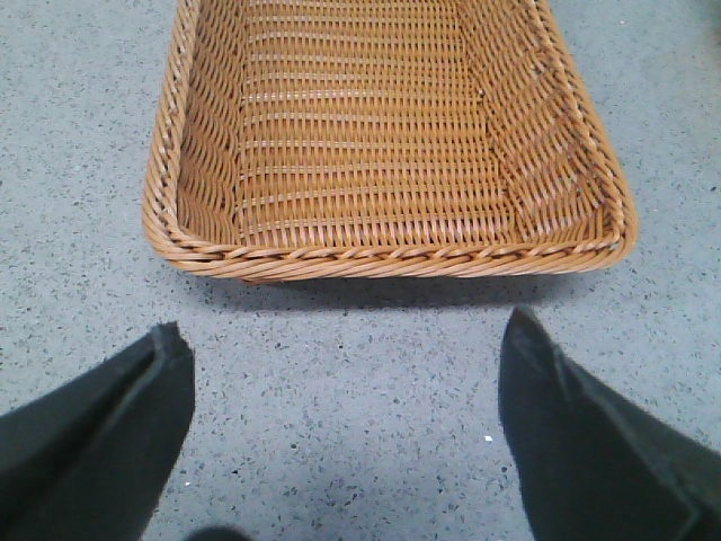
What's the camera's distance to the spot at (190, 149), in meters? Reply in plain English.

In camera coordinates, the spot at (190, 149) has a depth of 0.296 m.

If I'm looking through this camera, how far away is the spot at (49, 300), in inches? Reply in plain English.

From the lens, the spot at (49, 300) is about 11.7 in away.

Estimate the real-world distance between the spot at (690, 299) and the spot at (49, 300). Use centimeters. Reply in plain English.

The actual distance between the spot at (690, 299) and the spot at (49, 300) is close to 36.5 cm.

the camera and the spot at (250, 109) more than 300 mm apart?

yes

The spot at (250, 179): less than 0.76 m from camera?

yes

